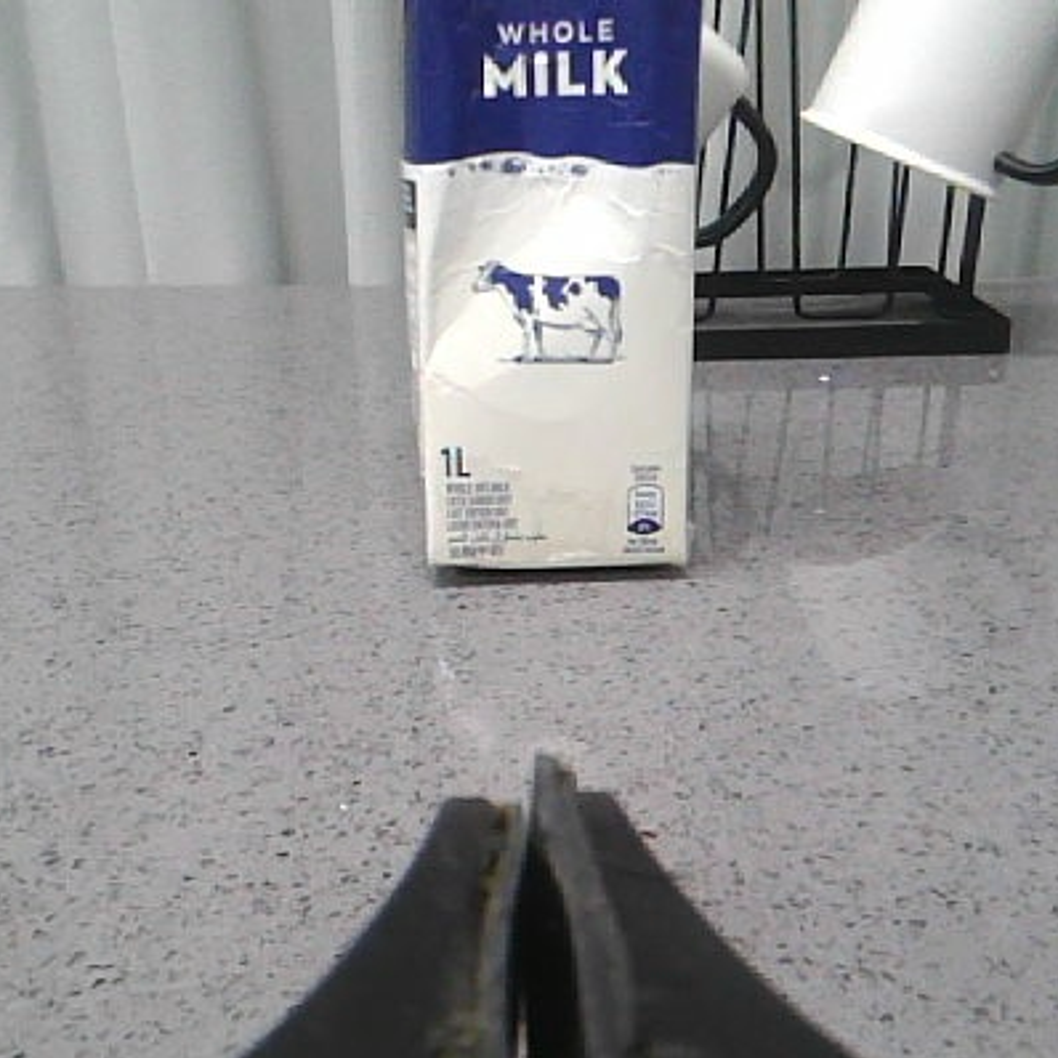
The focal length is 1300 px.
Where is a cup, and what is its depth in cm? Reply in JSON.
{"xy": [937, 86], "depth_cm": 51.6}
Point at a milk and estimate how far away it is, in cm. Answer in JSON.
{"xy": [548, 139], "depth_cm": 32.3}
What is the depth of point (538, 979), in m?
0.11
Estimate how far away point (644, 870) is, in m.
0.10
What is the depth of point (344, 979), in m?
0.08
